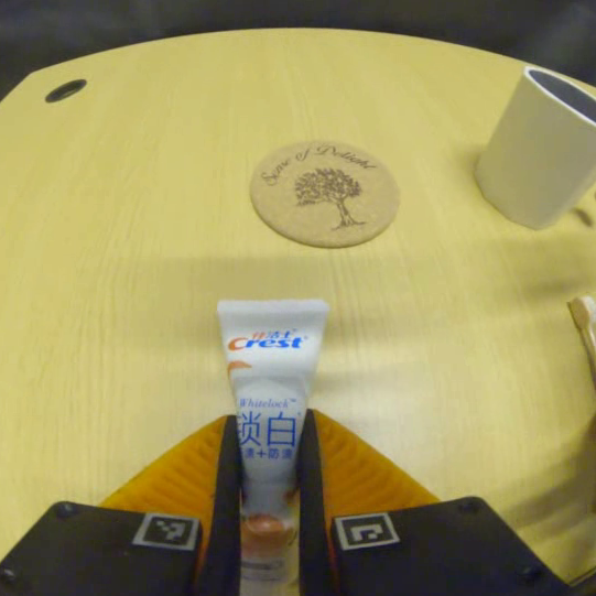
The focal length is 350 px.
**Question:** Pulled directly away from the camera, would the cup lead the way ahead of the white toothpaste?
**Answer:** yes

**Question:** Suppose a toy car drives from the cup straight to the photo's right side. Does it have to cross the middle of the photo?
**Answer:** no

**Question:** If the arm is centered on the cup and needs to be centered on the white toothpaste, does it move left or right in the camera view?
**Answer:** left

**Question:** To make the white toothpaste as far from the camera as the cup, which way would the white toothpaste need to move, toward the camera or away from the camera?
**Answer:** away from the camera

